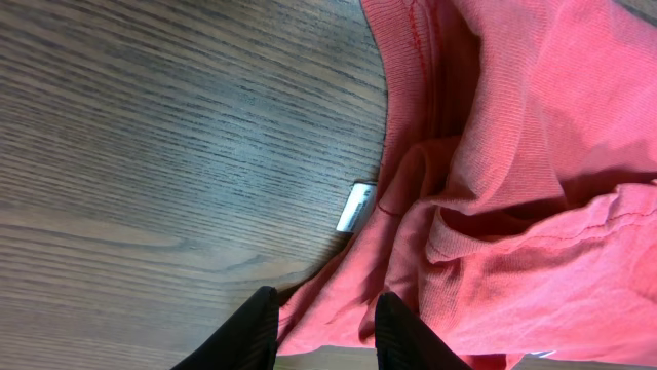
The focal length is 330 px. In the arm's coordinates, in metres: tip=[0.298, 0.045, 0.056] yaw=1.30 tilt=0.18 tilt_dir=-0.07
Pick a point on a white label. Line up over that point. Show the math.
White label: at (359, 206)
Going straight down, the gripper lands at: (322, 173)
Gap right in the picture ≈ 0.018 m
Gap up in the picture ≈ -0.020 m
Picture right, in the arm's axes = (cos(yaw), sin(yaw)) = (cos(1.30), sin(1.30)) = (0.267, 0.964)
Picture up, in the arm's axes = (-sin(yaw), cos(yaw)) = (-0.964, 0.267)
Move = gap right × picture right + gap up × picture up = 0.018 × (0.267, 0.964) + (-0.020) × (-0.964, 0.267) = (0.024, 0.012) m
Goal = tip + move = (0.298, 0.045) + (0.024, 0.012) = (0.322, 0.057) m
Distance to move = √(0.024² + 0.012²) = 0.027 m
Lined up to begin with (within 0.02 m)? 0.027 ≥ 0.02, so no
